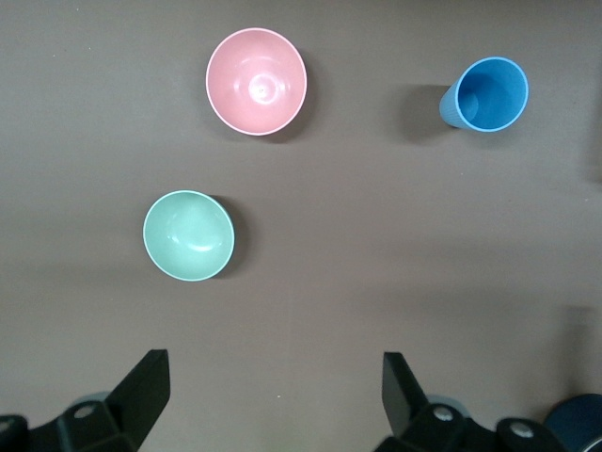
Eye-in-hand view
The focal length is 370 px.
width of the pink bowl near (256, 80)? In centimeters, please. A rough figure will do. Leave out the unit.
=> 13
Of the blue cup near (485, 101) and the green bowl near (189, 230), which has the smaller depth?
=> blue cup
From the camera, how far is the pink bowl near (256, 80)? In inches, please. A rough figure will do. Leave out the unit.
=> 20
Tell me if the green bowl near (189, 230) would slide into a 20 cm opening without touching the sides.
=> yes
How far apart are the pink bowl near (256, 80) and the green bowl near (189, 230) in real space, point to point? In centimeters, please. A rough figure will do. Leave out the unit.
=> 25
